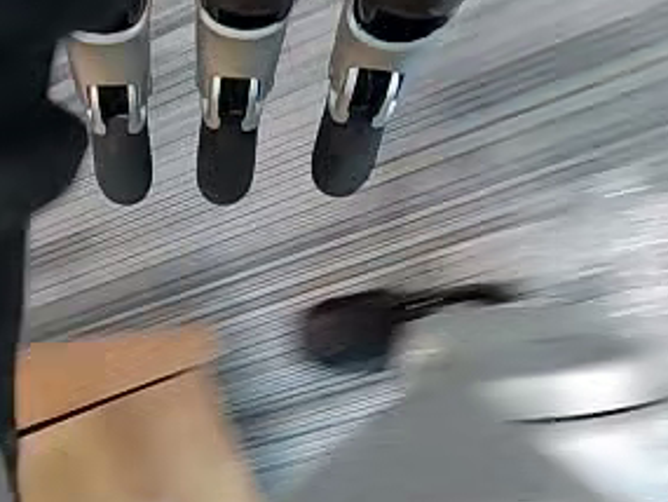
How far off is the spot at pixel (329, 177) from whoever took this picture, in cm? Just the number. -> 18.7
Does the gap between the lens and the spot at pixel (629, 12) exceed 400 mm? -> Yes.
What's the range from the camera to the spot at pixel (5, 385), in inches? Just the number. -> 2.6
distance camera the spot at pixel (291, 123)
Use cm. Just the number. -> 63.8
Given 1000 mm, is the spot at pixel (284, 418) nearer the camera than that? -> Yes.
